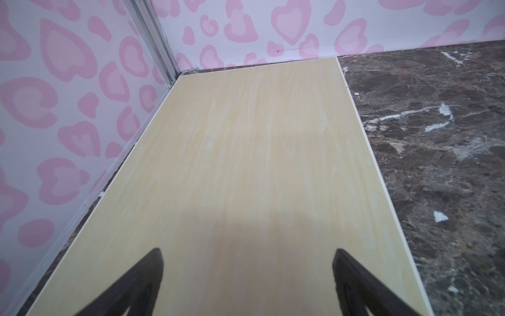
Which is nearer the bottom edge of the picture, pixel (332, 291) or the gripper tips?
Pixel (332, 291).
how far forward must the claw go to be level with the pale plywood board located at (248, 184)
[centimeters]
Approx. 9.4 centimeters.
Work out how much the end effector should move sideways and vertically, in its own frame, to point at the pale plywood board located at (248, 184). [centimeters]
Right by 0.1 centimeters and down by 2.2 centimeters.
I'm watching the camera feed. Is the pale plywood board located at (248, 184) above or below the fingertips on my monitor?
Above.
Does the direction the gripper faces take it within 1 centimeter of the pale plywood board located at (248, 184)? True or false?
False.
